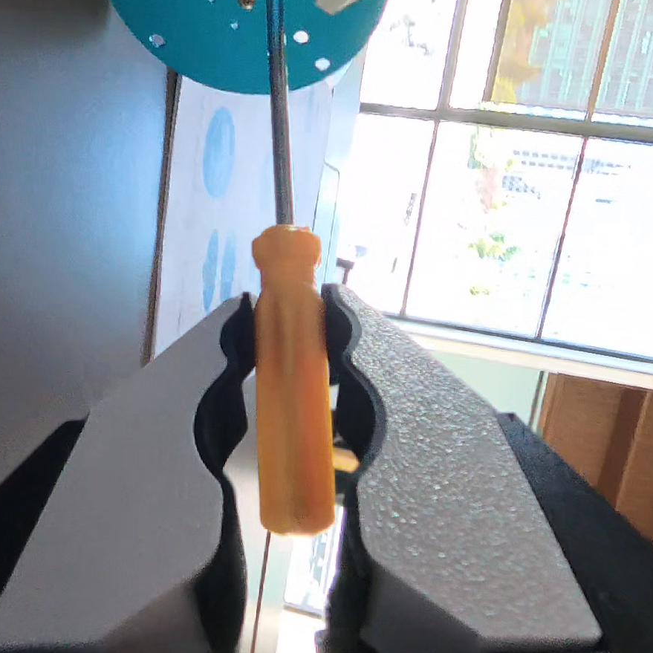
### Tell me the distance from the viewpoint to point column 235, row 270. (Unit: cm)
approx. 31.9 cm

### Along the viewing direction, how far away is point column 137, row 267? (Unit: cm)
approx. 21.1 cm

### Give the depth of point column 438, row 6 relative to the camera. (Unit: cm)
approx. 340.9 cm

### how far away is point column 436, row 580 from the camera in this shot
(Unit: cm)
approx. 6.9 cm

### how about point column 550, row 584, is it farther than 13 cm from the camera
nope

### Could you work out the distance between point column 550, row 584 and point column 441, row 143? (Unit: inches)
approx. 144.1 in

